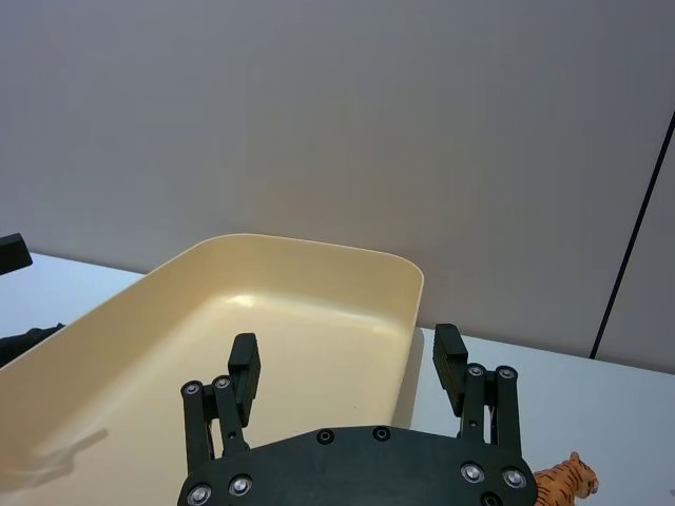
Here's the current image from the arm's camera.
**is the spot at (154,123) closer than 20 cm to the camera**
no

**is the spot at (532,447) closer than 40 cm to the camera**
yes

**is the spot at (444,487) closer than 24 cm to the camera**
yes

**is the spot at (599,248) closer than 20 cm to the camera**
no

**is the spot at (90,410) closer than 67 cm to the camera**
yes

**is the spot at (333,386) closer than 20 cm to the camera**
no

